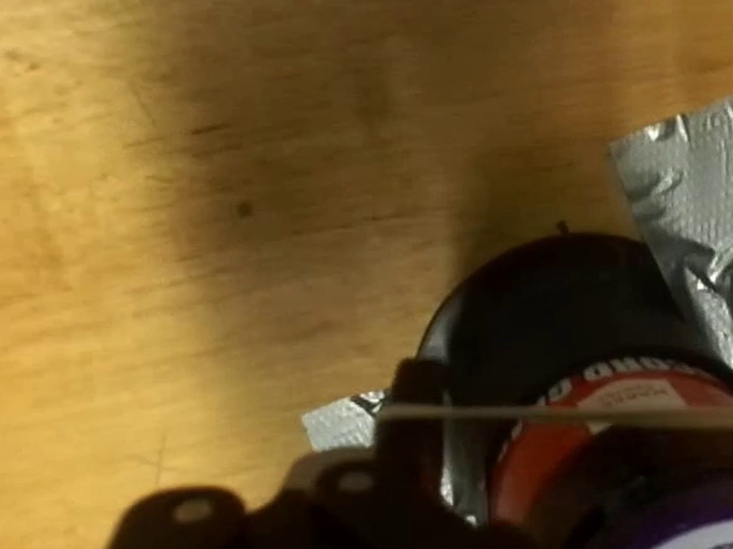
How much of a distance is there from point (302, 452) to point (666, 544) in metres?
0.15

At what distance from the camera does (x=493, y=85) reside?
0.26m

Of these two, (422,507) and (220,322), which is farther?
(220,322)

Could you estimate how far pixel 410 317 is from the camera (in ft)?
0.92

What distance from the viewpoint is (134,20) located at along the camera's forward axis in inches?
10.17

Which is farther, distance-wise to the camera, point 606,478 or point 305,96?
point 305,96

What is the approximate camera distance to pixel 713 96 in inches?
10.24

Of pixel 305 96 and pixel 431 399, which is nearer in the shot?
pixel 431 399

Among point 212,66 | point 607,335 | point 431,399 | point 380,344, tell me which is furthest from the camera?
point 380,344

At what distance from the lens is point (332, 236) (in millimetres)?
274

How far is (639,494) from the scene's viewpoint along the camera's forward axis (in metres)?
0.17

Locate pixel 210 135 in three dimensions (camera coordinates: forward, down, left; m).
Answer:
(0.266, -0.039, 0.043)

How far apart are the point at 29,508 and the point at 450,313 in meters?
0.14

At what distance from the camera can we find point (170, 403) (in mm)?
288

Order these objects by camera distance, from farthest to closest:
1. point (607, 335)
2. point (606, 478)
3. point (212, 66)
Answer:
point (212, 66) > point (607, 335) > point (606, 478)

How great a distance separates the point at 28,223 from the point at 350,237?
88mm

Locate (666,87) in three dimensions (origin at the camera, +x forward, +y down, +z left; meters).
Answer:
(0.260, -0.055, -0.088)

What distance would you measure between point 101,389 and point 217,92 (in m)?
0.10

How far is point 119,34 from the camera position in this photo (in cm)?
25.9

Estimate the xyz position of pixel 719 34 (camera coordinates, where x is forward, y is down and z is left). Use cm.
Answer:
(25.5, -7.1, -10.3)

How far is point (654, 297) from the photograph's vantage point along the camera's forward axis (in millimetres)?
257

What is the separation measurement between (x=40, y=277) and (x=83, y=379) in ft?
0.11

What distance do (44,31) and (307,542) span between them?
191 millimetres
